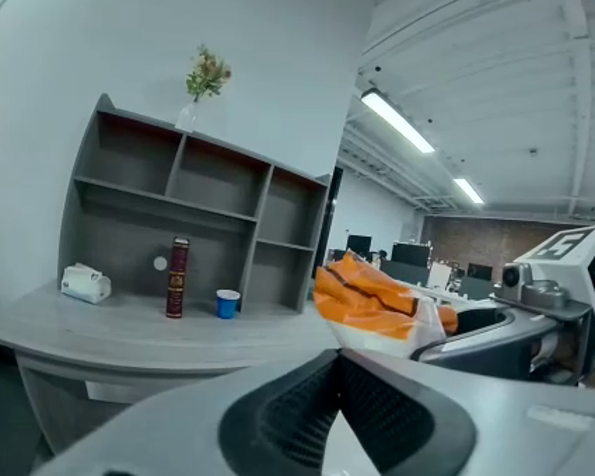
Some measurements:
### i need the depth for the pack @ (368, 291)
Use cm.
14.7 centimeters.

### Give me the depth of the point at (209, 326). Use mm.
579 millimeters.

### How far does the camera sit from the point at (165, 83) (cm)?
66.7 centimeters.

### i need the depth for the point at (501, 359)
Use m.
0.072 meters.

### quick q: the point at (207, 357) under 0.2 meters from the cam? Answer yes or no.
No.

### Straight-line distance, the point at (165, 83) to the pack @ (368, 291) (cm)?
99.7 centimeters.

